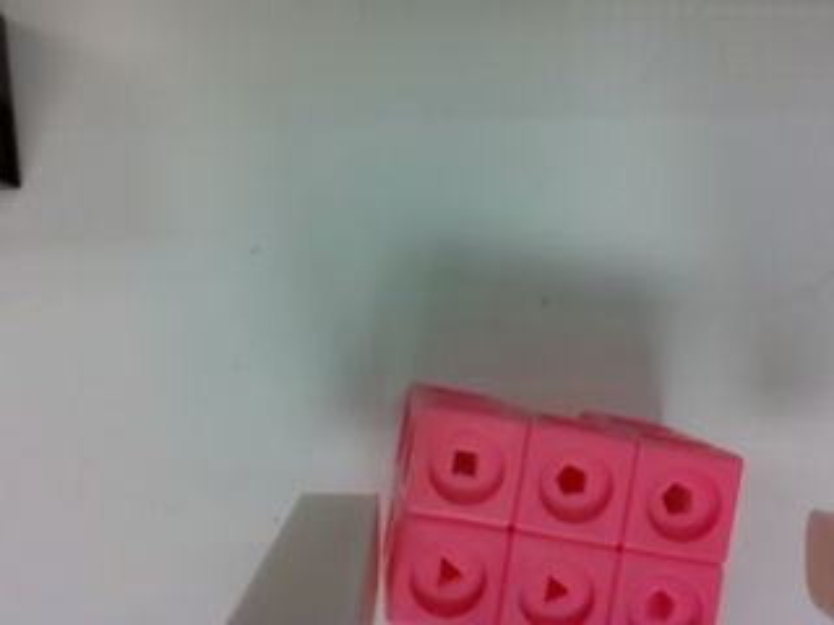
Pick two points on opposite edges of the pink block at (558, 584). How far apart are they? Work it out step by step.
Real size ≈ 1.9 cm
Endpoints: (506, 577), (612, 593)
Apparent size = sqrt((612 - 506)^2 + (593 - 577)^2) = 107 px
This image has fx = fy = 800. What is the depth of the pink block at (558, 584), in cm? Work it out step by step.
Depth = focal length * real size / apparent size = 800 * 1.9 / 107 = 14.2 cm
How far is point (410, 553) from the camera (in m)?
0.143
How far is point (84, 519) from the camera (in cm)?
17.7
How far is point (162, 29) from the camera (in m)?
0.175
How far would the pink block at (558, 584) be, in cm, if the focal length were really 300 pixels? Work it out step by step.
Depth = focal length * real size / apparent size = 300 * 1.9 / 107 = 5.3 cm
